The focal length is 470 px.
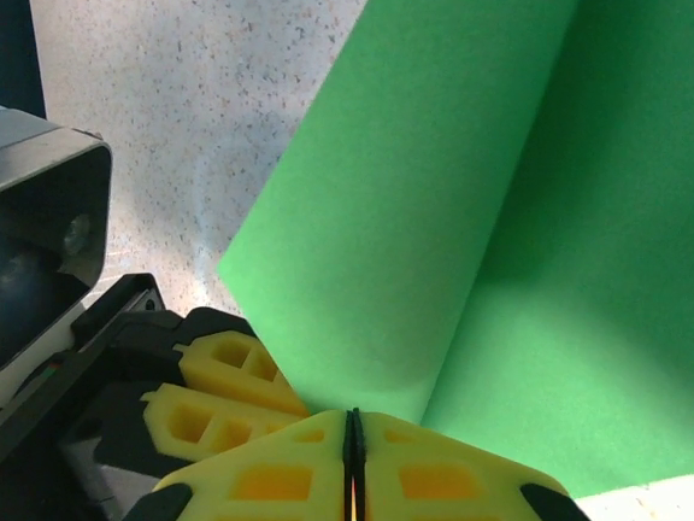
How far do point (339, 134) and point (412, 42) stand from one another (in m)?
0.017

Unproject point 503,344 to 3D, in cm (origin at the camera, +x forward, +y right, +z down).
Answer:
(11.8, 3.9, 2.1)

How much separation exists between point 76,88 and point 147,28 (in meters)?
0.195

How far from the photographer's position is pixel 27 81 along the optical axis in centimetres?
55.7

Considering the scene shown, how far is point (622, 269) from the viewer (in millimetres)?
94

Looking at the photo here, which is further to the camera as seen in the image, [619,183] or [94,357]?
[94,357]

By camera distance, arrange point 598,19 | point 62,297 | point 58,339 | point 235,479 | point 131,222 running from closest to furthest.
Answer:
point 235,479 → point 598,19 → point 62,297 → point 58,339 → point 131,222

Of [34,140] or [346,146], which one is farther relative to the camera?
[34,140]

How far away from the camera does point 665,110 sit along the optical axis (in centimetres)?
8.4

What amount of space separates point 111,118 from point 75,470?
1.008 ft

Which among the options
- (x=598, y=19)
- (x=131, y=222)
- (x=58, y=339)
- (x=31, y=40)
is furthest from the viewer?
(x=31, y=40)

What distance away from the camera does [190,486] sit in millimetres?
62

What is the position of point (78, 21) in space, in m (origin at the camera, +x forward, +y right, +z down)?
(0.373, -0.215, -0.191)

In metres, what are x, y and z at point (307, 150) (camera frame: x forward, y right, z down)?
(0.078, -0.006, -0.018)

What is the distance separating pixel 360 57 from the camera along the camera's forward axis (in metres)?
0.070

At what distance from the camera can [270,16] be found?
6.95 inches

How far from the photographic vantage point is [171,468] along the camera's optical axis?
0.332 ft

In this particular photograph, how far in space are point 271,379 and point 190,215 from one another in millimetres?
157

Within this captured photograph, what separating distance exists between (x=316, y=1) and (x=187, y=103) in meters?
0.115

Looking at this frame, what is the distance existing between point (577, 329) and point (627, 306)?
0.47 inches

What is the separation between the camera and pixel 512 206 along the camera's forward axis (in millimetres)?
110

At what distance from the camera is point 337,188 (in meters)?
0.078

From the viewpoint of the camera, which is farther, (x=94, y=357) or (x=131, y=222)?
(x=131, y=222)
